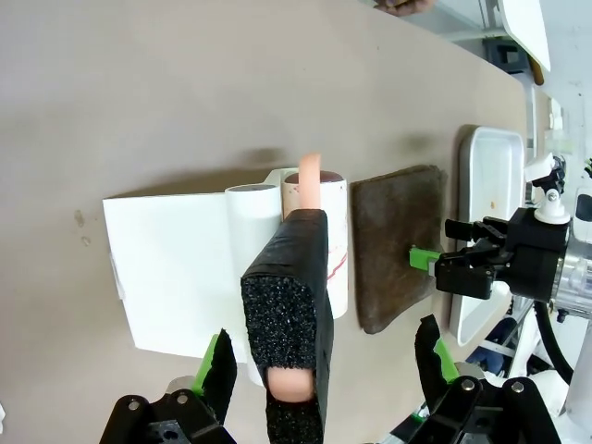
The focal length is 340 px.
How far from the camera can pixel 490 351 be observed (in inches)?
72.88

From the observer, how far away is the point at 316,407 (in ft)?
0.348

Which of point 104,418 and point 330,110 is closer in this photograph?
point 104,418

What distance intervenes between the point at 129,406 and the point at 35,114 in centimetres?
16.8

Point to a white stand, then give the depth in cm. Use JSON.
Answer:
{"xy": [177, 259], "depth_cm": 18.0}

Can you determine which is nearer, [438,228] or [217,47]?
[217,47]

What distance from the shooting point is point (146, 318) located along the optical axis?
0.641 ft

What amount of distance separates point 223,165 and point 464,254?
0.821 feet

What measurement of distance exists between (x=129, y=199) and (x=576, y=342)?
4.338 meters

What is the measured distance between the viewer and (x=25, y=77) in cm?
13.5

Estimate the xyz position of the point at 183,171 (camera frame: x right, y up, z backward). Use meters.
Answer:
(-0.074, 0.037, -0.211)

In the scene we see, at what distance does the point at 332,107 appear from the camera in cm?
28.1

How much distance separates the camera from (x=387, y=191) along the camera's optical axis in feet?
1.090

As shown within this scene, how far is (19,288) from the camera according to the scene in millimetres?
153

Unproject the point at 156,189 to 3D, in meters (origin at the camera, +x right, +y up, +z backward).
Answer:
(-0.089, 0.024, -0.202)

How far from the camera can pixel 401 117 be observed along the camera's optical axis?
344 millimetres

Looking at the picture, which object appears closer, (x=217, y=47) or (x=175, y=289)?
(x=175, y=289)

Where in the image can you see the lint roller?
[318,217]

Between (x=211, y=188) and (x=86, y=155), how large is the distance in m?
0.088
